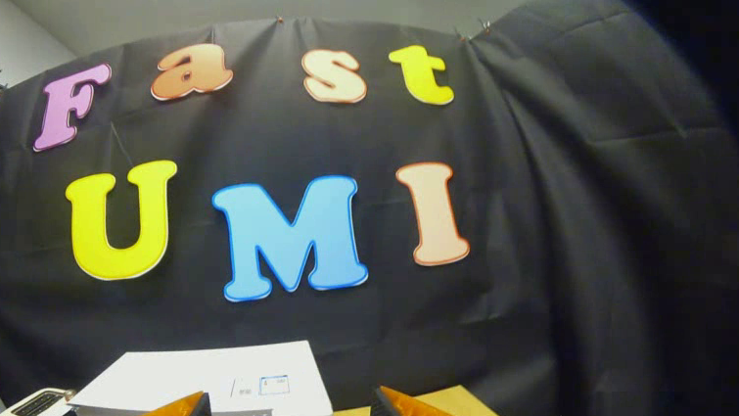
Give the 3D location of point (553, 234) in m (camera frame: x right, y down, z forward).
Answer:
(0.565, 0.054, 0.826)

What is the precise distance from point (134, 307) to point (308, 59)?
917 millimetres

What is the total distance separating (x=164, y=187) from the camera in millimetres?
613

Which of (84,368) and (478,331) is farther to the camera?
(478,331)

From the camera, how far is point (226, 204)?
68.0 centimetres

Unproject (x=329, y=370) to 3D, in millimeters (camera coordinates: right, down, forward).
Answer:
(-80, 446, 664)

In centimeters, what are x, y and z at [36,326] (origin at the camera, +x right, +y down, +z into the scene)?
(-81.3, 29.5, 38.1)

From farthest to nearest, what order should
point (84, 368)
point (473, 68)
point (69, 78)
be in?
point (473, 68), point (69, 78), point (84, 368)

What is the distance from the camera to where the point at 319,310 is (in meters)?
0.70

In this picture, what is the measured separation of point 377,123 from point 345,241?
1.270ft

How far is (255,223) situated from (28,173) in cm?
70.4

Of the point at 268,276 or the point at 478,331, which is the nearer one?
the point at 268,276

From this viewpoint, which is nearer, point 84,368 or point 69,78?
point 84,368

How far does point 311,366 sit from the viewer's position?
0.46 m

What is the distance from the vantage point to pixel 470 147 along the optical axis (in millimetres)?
935

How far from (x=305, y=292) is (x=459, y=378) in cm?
53.4

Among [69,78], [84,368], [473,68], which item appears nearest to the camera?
[84,368]

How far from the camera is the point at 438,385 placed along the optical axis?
731 mm

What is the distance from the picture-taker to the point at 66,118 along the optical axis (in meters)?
0.54

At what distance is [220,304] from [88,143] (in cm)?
61.3

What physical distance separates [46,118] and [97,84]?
197 millimetres

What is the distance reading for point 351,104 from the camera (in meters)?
0.85

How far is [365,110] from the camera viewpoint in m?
0.86
